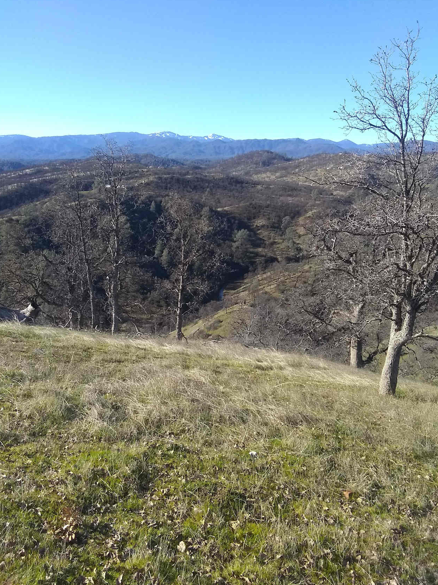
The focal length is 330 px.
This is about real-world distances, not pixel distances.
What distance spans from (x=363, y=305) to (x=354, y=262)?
530 centimetres

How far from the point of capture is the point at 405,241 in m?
6.32

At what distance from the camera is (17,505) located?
2.95 m

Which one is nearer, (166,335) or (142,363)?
(142,363)

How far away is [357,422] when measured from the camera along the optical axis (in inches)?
213

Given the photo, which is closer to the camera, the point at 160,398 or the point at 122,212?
the point at 160,398

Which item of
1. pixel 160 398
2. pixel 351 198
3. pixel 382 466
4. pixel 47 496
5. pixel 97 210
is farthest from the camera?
pixel 351 198

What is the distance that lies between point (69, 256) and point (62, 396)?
18012mm

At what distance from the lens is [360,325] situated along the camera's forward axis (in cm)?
1115

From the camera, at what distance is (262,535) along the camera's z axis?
2964 mm

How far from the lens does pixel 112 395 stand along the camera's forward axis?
5465 mm

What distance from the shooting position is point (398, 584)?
8.55 feet

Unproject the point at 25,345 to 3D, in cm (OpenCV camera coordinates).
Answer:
(-471, 130, 805)

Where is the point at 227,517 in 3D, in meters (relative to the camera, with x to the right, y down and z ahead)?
(0.08, 2.17, 3.16)

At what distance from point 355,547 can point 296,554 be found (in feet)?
1.86

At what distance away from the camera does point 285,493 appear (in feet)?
11.6

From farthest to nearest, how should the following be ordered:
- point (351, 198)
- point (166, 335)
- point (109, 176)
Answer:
point (351, 198), point (166, 335), point (109, 176)

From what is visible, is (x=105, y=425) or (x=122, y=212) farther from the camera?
(x=122, y=212)

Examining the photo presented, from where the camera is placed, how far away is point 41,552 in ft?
8.32

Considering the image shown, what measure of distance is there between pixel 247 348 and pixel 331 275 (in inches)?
172

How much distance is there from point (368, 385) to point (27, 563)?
8.10 m

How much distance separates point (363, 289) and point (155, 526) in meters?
6.34

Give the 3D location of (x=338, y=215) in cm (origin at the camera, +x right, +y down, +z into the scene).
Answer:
(342, -218, 943)
